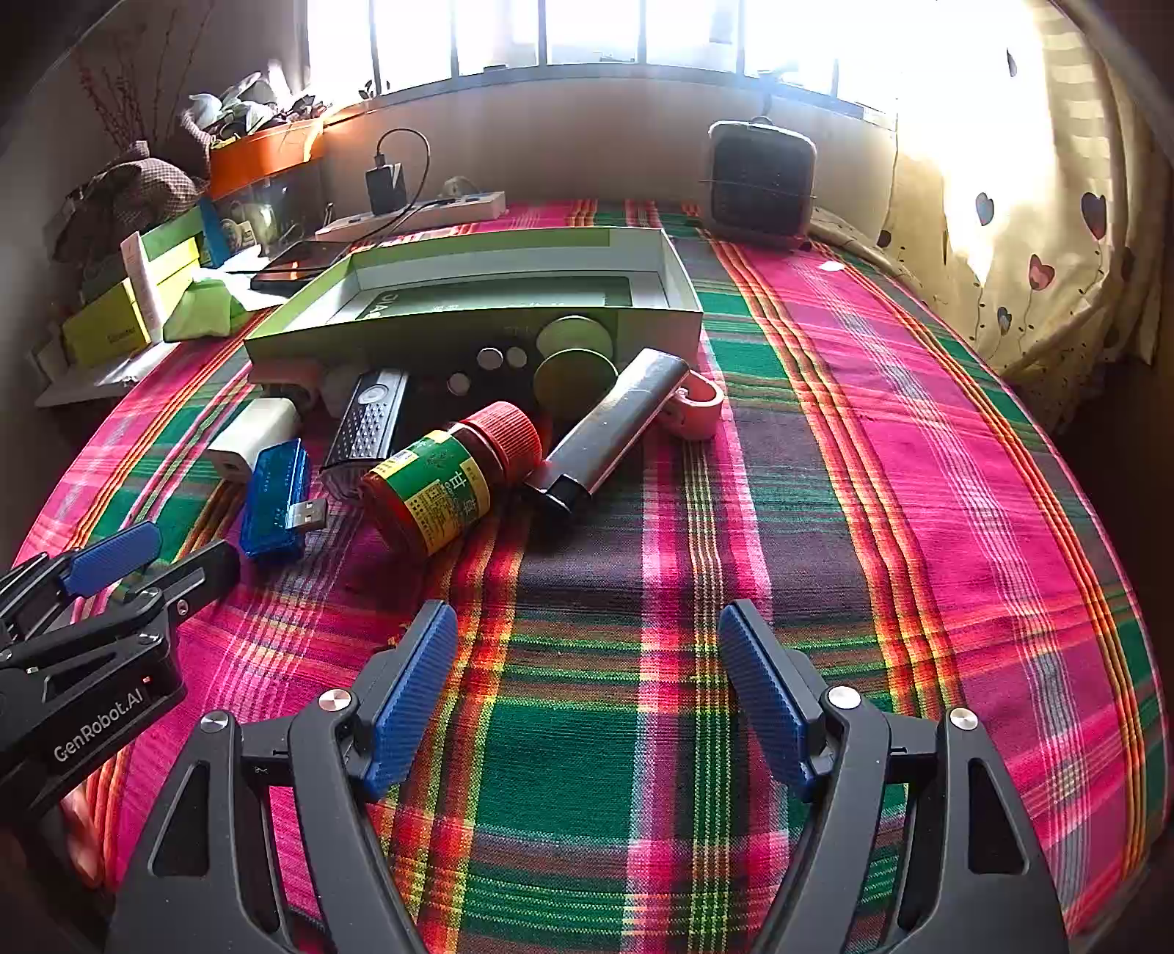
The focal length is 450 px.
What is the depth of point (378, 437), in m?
0.148
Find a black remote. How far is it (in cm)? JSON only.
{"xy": [367, 423], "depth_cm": 15.3}
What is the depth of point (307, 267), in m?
0.347
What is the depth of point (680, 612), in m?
0.125
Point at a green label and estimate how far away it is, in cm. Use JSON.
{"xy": [448, 485], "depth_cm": 12.6}
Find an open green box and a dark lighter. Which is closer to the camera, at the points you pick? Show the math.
Open green box: pixel (470, 323), depth ≈ 18.6 cm
Dark lighter: pixel (610, 430), depth ≈ 15.3 cm
Compare the depths: 15.3 < 18.6
Closer to the camera: dark lighter
